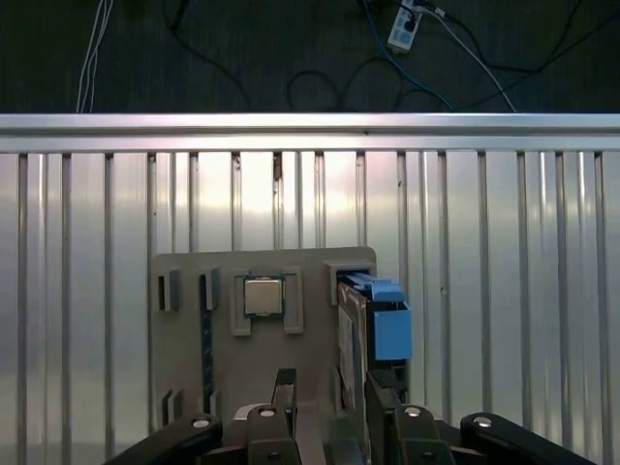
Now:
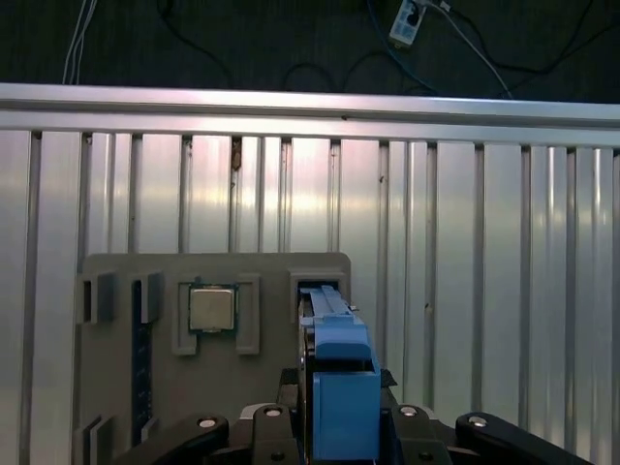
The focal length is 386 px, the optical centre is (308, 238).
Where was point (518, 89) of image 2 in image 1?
[512, 89]
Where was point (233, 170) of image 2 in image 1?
[275, 180]
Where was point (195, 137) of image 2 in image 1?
[242, 153]
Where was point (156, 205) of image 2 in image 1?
[211, 212]
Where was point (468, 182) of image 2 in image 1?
[473, 184]
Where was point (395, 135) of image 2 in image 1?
[410, 146]
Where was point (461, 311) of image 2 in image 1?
[470, 292]
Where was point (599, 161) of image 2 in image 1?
[582, 162]
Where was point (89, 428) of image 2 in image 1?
[166, 398]
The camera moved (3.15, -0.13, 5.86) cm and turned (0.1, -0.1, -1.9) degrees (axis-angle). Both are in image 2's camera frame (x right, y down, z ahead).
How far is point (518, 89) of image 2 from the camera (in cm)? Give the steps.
Match in image 1: (512, 89)
Lens distortion: small
Without the rotation = (512, 89) rotated by (-0.1, 0.1, 1.9) degrees = (518, 96)
Parallax in y = 96 - 89 = 7 px, too small to triangulate
Estimated depth ~ 119.2 cm
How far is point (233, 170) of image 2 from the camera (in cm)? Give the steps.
Match in image 1: (275, 180)
Lens distortion: small
Without the rotation = (275, 180) rotated by (-0.1, 0.1, 1.9) degrees = (278, 180)
Parallax in x = 278 - 233 = 45 px
Pixels from centre = 278 - 308 = -30 px
Depth = (focal length * move right - pixels from centre * move ahead) / parallax = (386 * 3.15 - (-30) * 5.86) / 45 = (1215.9 - (-175.8)) / 45 = 1391.7 / 45 = 30.9 cm
